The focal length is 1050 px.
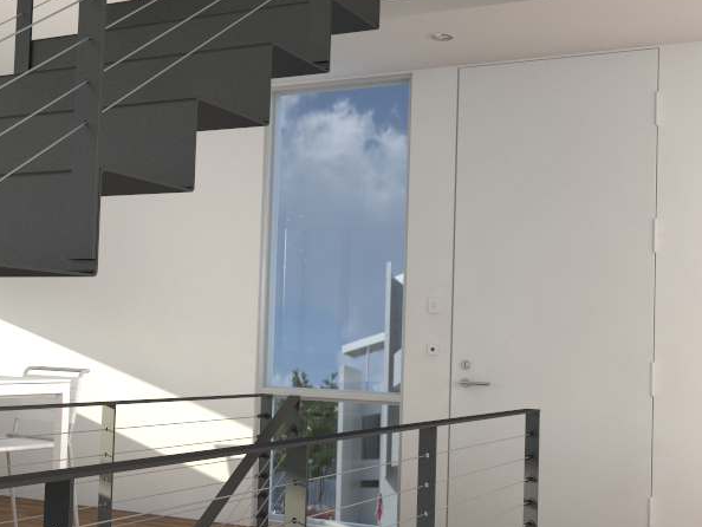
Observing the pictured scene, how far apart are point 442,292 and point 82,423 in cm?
219

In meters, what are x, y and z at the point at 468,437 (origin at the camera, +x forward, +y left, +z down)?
(4.65, -0.52, 0.78)

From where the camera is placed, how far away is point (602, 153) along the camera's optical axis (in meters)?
4.50

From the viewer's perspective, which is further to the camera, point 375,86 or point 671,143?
point 375,86

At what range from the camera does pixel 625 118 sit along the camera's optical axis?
4464 mm

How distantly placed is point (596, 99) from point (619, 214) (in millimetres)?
508

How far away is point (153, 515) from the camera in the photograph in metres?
5.33

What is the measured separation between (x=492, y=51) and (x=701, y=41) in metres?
0.86

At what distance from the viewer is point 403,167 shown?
196 inches

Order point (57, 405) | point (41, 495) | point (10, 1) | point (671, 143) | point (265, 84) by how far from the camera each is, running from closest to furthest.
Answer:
point (265, 84)
point (57, 405)
point (10, 1)
point (671, 143)
point (41, 495)

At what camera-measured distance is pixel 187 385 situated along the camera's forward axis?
535cm

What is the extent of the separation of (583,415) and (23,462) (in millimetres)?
3163

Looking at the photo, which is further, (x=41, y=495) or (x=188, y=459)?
(x=41, y=495)

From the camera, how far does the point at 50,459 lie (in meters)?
5.71

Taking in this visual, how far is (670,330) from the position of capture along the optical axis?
4.31m

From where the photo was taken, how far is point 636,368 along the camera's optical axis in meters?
4.35

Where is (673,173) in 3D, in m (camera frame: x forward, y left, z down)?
(4.36, -1.33, -0.37)

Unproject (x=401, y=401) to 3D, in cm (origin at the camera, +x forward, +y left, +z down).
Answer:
(483, -23, 64)

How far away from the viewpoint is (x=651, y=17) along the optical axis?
4072 millimetres

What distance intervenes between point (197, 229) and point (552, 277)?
188cm

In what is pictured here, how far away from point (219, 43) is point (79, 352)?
359 cm

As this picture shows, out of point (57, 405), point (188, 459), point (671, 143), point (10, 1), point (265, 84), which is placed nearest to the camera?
point (188, 459)

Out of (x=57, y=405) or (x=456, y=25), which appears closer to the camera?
(x=57, y=405)
